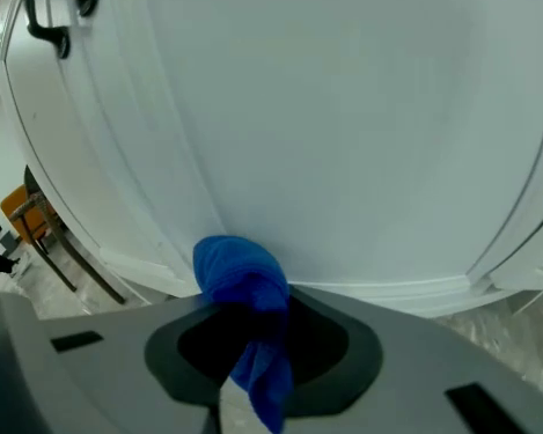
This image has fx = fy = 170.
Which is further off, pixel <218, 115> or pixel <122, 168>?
pixel <122, 168>
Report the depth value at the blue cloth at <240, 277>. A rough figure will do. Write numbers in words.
eight centimetres
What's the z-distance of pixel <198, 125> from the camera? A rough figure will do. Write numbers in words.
seven centimetres
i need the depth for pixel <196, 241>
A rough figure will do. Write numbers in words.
thirteen centimetres
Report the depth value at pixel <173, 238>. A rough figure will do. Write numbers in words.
thirteen centimetres
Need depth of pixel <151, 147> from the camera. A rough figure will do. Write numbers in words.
eight centimetres
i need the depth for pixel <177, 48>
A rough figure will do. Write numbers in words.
four centimetres
